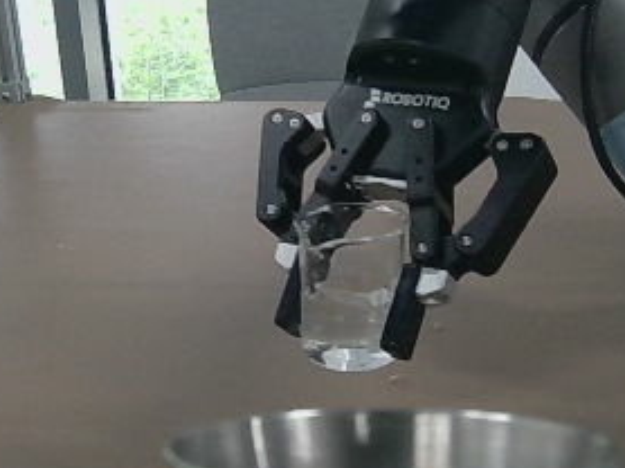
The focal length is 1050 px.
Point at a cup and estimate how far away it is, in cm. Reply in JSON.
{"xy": [351, 239], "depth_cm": 40.3}
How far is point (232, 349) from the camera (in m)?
0.62
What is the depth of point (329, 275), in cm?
40.4
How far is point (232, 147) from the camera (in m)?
1.01
